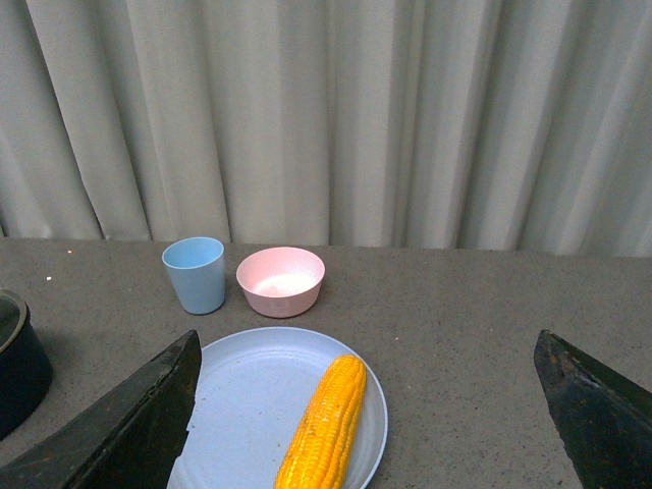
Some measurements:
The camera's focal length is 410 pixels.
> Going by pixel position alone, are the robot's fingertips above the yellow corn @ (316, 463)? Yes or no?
Yes.
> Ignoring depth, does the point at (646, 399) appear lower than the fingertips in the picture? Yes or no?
Yes.
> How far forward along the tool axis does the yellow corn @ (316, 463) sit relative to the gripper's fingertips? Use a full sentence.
For the fingertips to be even with the yellow corn, the arm must advance 4.5 in.
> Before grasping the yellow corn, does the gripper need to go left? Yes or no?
yes
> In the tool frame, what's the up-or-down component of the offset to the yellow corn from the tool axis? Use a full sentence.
Aligning the fingers with the yellow corn, as seen in the wrist camera, takes a vertical move of 9.1 in down.
